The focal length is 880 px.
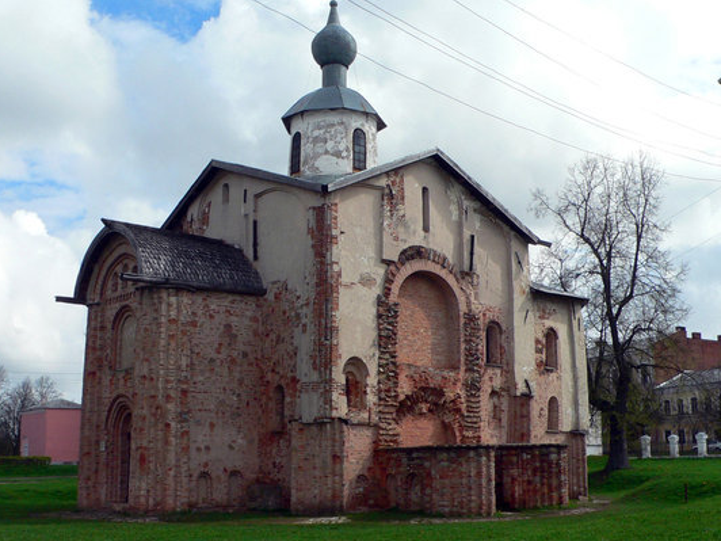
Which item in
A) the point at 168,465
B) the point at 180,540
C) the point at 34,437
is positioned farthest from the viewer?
the point at 34,437

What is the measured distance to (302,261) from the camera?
22.5m

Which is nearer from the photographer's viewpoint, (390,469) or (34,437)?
(390,469)

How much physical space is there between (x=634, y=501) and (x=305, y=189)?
12.7 meters

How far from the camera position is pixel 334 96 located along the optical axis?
27.7m

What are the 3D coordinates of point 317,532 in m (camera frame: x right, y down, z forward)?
(-0.81, 4.95, 16.63)

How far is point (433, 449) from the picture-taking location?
20.6 m

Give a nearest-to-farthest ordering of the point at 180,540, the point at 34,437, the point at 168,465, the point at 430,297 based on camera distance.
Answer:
the point at 180,540 < the point at 168,465 < the point at 430,297 < the point at 34,437

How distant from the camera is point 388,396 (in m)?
22.5

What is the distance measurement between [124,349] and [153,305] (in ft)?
9.61

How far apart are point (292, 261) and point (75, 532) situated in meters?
8.80

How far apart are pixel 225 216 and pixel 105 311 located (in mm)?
4330

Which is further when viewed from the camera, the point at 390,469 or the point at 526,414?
the point at 526,414

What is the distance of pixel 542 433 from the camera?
2743 cm

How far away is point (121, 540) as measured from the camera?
1521 centimetres

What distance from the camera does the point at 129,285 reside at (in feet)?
77.7

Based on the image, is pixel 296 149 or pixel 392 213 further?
pixel 296 149

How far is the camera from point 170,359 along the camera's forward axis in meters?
21.4

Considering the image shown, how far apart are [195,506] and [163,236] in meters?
6.95

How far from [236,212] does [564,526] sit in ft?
45.0

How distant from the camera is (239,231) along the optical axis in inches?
976

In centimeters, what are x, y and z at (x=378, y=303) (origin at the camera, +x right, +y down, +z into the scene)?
(47, 84, 2270)

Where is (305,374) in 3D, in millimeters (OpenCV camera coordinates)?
(-1357, 2575, 21680)
